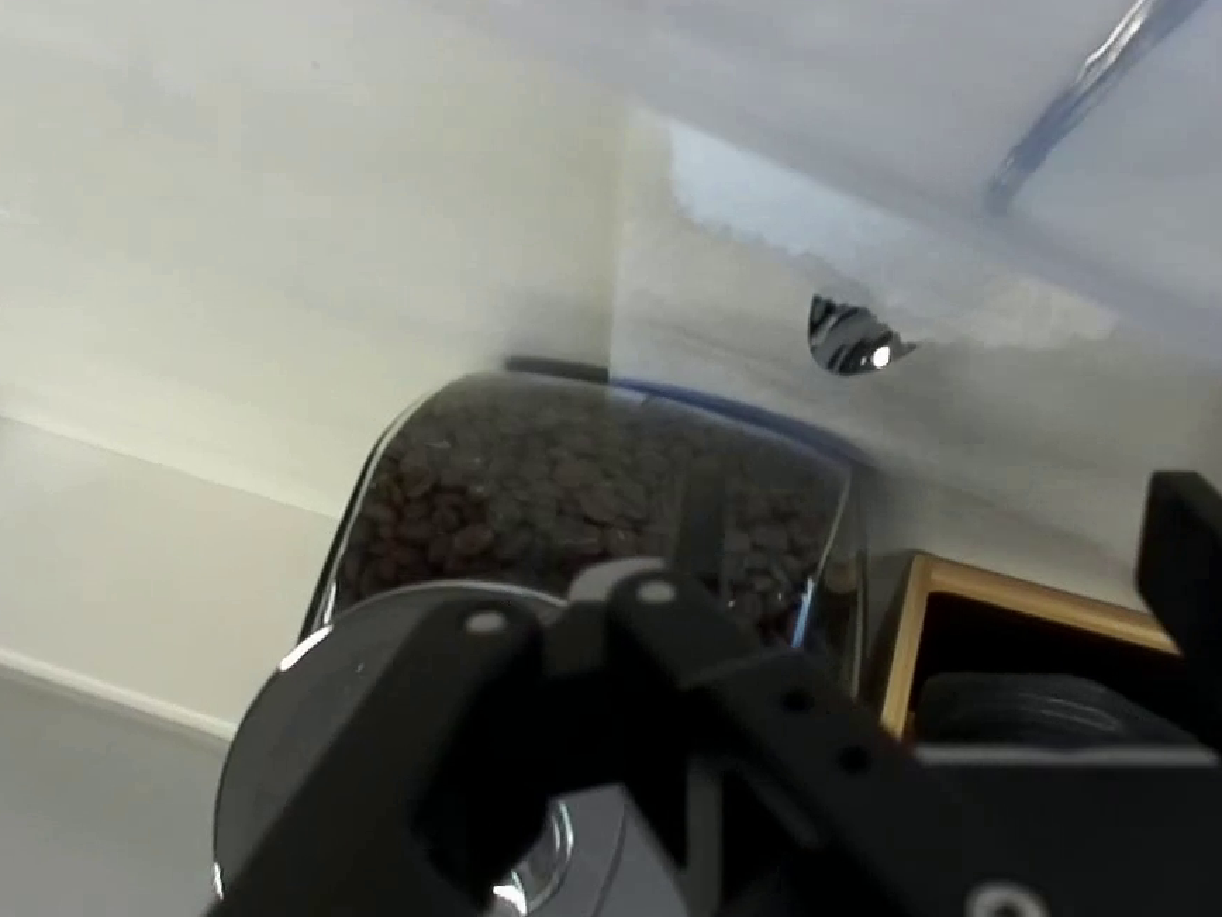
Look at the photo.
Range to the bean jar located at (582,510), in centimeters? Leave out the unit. 27.4
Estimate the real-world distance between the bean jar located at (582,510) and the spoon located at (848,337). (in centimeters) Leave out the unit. 8.5
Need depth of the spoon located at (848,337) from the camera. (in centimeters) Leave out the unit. 28.1
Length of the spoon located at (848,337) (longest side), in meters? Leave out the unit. 0.027
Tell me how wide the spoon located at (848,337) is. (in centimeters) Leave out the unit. 1.9
